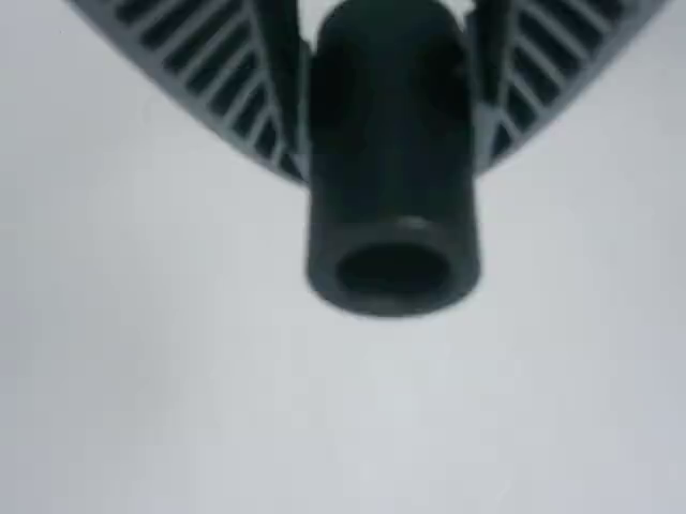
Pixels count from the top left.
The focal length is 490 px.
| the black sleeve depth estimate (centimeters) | 7.3 |
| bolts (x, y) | bolts not visible |
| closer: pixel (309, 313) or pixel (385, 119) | pixel (385, 119) |
